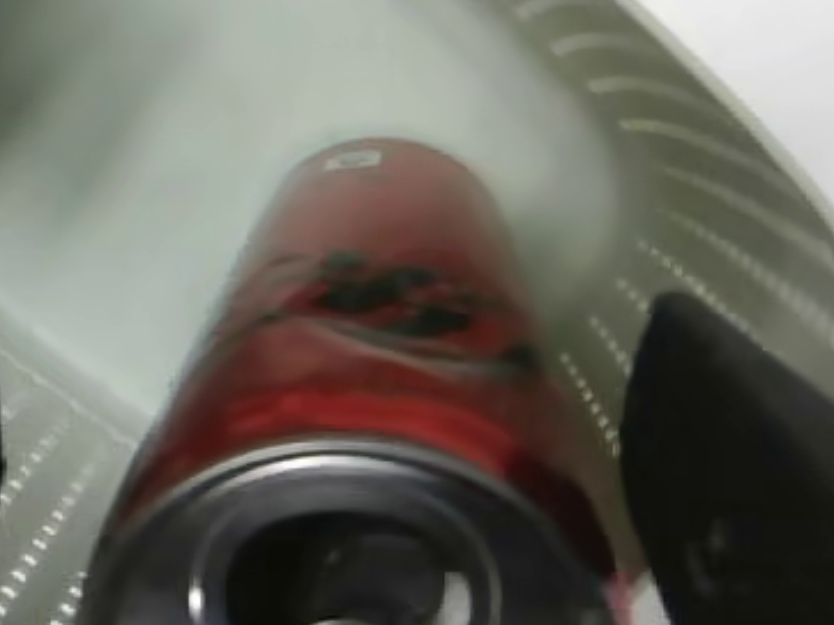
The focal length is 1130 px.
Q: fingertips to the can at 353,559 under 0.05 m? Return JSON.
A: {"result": true}
